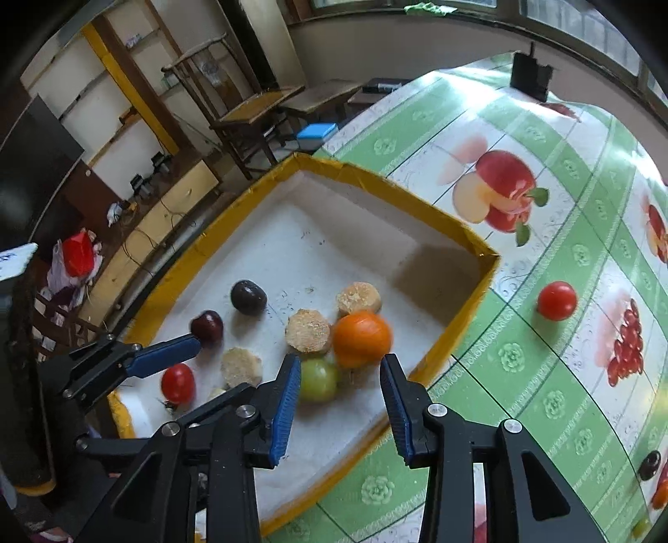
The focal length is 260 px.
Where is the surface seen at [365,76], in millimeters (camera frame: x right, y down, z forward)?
(170, -1252, 1057)

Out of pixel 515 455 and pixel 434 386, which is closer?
pixel 515 455

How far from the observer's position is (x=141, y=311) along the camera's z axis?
0.175m

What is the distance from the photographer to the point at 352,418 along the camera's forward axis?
150 millimetres

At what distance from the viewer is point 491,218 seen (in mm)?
171

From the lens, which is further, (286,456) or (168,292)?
(168,292)

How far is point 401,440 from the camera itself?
0.238 feet

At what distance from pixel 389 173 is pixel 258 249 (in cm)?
13.0

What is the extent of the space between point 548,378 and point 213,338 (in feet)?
0.808

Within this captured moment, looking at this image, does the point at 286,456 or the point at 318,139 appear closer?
the point at 286,456

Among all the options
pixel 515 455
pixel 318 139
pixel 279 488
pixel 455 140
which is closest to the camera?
pixel 515 455

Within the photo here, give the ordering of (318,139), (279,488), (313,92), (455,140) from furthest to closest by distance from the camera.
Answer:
1. (313,92)
2. (318,139)
3. (455,140)
4. (279,488)

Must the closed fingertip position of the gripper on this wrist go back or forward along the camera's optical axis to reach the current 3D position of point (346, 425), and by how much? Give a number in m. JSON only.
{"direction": "forward", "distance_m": 0.020}

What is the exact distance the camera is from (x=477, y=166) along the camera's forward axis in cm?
17.5

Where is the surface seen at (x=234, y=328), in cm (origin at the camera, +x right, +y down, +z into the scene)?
(-8.0, 2.5, 19.2)

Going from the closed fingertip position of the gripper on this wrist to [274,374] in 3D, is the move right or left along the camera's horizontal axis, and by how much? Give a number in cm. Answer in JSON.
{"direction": "left", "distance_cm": 4.5}

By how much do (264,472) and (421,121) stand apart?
0.327 meters

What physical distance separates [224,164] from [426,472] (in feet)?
6.416

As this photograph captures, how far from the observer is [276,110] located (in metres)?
1.010

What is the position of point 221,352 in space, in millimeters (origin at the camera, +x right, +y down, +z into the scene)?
(-91, 45, 187)

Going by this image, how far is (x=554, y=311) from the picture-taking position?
130 mm

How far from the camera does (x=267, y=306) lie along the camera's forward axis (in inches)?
7.52

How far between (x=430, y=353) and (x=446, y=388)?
1.58 inches

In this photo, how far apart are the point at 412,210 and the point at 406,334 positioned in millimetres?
81

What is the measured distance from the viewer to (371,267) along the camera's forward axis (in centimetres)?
18.2

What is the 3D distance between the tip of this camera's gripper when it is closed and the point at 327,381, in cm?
2.2

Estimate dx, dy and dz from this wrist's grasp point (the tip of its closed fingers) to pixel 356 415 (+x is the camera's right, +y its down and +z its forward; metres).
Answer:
(0.012, 0.039, 0.021)
